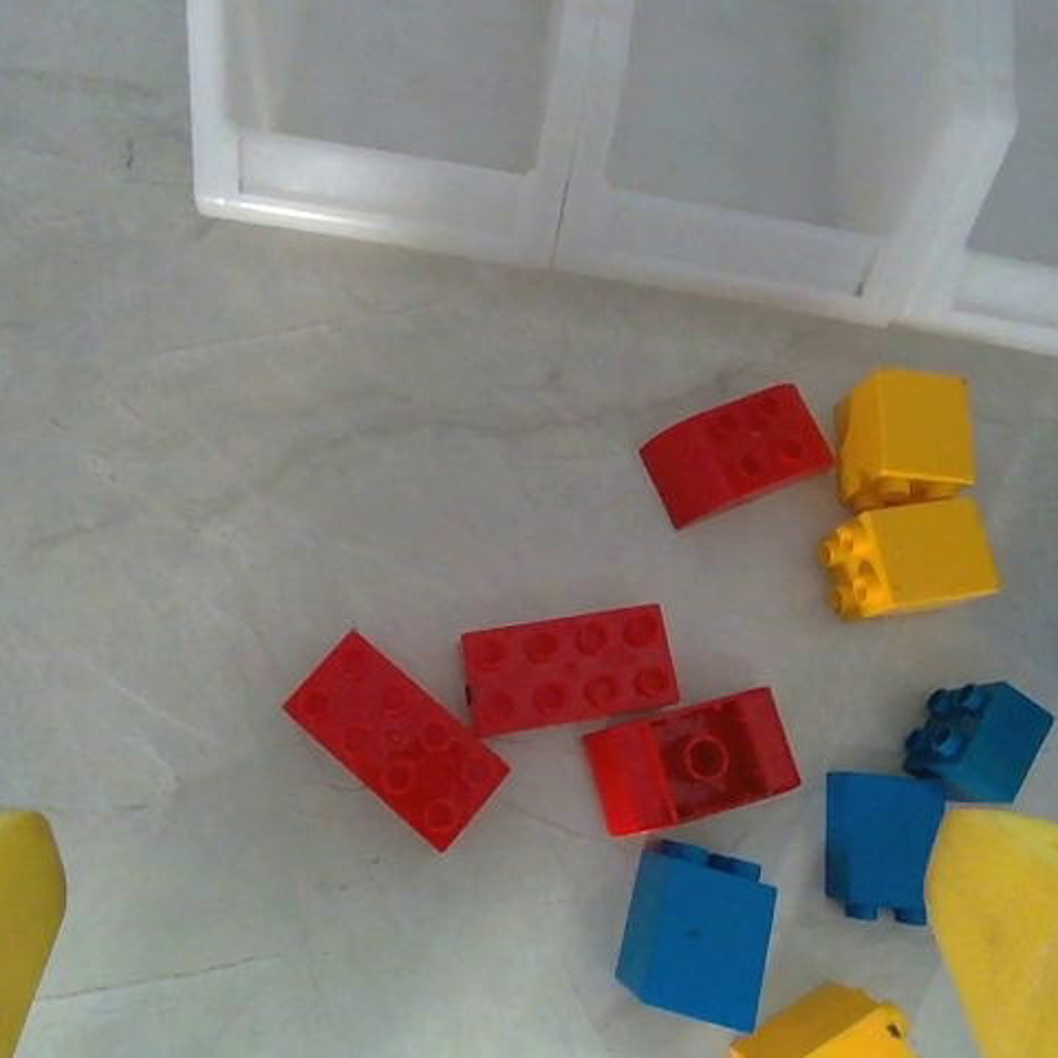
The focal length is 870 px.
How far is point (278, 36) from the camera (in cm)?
31.5
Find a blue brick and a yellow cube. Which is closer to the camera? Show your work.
Blue brick: pixel (693, 948), depth ≈ 23.4 cm
Yellow cube: pixel (904, 424), depth ≈ 28.4 cm
Comparison: 23.4 < 28.4
Closer: blue brick
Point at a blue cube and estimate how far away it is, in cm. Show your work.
Location: (977, 743)
Edge pixels: (950, 790), (1003, 683)
Apparent span = √((1003 − 950)² + (790 − 683)²) = 119 px
Physical span ≈ 3.7 cm
Depth = focal length × physical span / apparent span = 870 × 3.7 / 119 = 27.1 cm
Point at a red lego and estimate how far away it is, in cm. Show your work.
Location: (391, 732)
Edge pixels: (317, 666), (477, 812)
Apparent span = √((477 − 317)² + (812 − 666)²) = 217 px
Physical span ≈ 6.3 cm
Depth = focal length × physical span / apparent span = 870 × 6.3 / 217 = 25.3 cm
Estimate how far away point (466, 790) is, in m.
0.251
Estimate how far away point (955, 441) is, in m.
0.284
